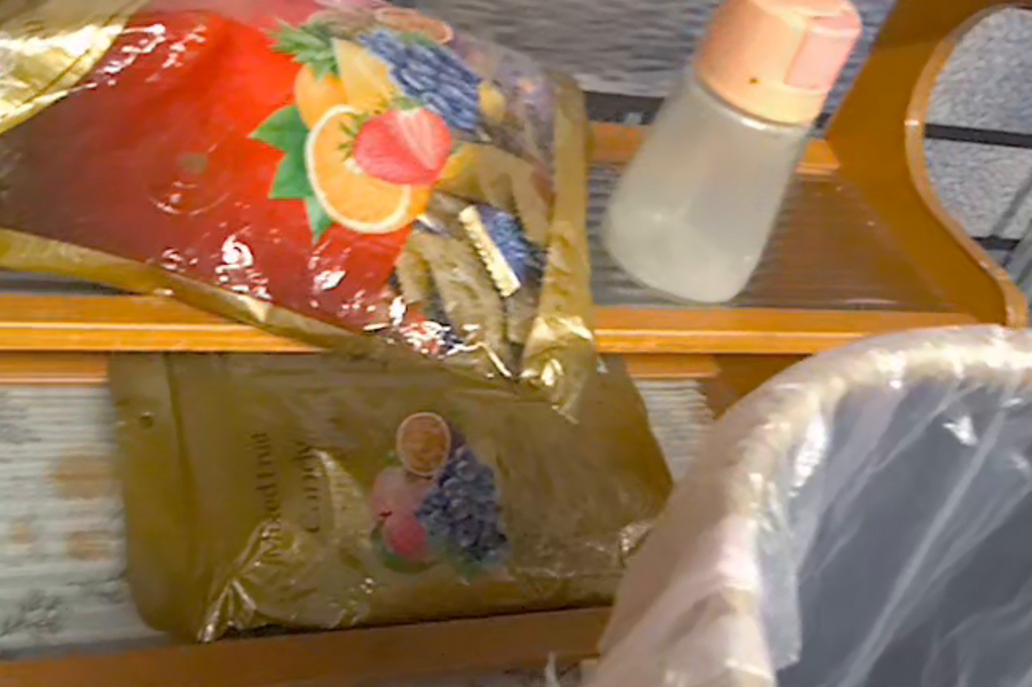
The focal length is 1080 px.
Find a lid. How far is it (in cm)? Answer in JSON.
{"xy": [784, 29], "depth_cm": 37.5}
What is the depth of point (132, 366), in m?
0.515
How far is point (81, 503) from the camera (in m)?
0.494
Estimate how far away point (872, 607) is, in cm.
28.9
